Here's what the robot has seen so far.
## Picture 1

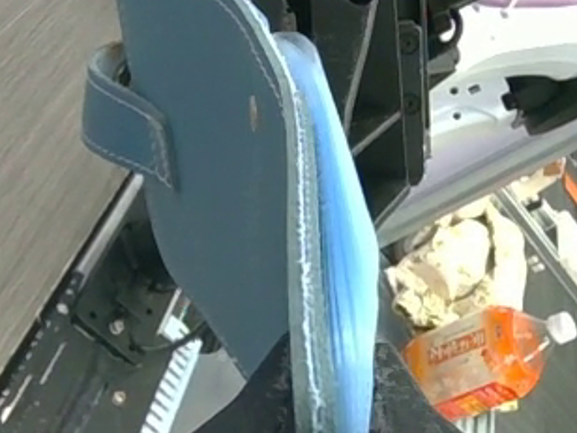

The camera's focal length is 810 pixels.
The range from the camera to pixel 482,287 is 99.9 centimeters.
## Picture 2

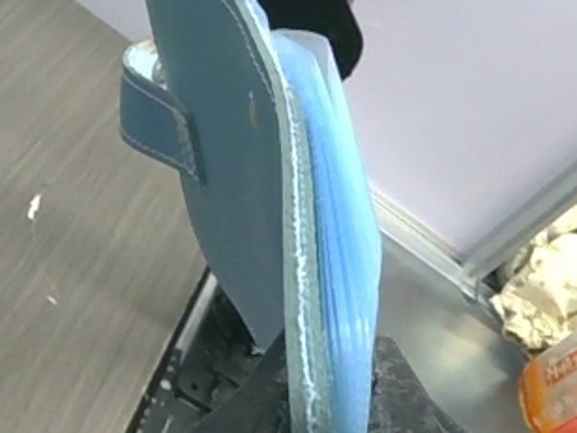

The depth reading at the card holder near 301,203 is 11.4 centimeters.
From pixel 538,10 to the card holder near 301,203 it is 75.1 centimeters.
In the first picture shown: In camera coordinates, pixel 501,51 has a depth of 45.2 centimeters.
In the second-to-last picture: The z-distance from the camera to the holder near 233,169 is 15.5 centimeters.
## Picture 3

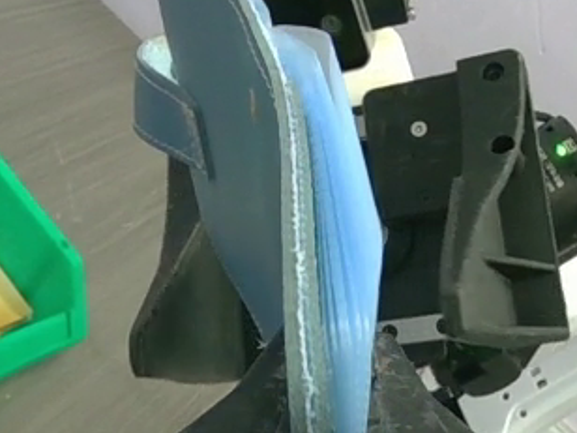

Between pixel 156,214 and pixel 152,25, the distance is 29.7 centimeters.
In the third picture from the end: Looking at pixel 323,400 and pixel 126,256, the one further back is pixel 126,256.
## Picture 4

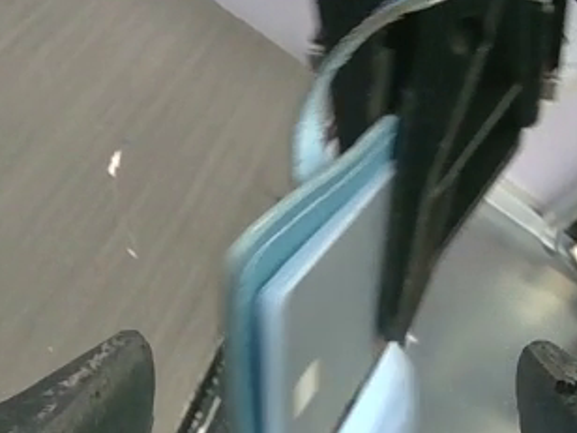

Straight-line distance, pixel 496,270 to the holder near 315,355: 74.9 centimeters.
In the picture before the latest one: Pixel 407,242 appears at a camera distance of 28.8 centimeters.
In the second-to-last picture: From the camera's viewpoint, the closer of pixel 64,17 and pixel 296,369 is pixel 296,369.
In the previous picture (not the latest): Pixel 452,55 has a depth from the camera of 83.9 centimeters.
